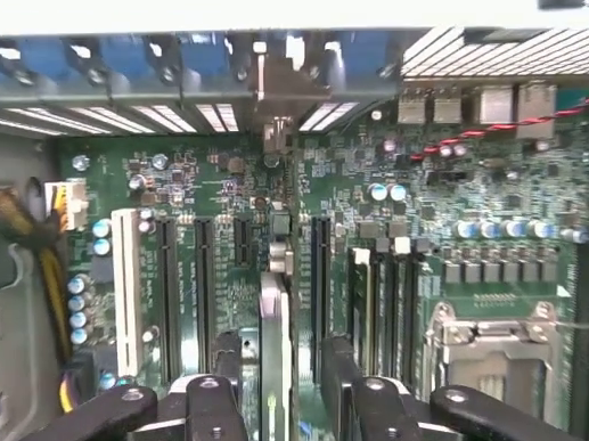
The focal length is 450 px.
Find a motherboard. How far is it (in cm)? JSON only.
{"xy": [423, 242], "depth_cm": 22.5}
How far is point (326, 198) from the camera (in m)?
0.238
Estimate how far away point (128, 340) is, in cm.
23.1
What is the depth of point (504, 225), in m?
0.237
